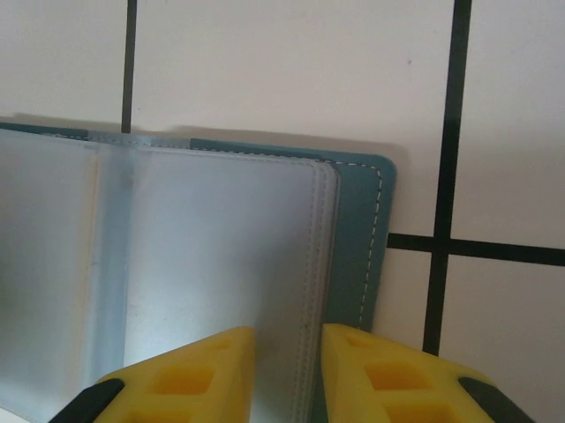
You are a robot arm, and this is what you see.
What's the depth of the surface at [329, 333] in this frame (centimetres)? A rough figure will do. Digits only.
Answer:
8
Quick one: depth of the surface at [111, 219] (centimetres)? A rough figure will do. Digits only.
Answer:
10
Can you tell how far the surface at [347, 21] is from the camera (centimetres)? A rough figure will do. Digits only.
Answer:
9
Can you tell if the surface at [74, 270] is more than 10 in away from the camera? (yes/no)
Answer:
no
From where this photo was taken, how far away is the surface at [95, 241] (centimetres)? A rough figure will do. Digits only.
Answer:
10
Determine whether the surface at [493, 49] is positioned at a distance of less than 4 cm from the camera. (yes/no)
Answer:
no
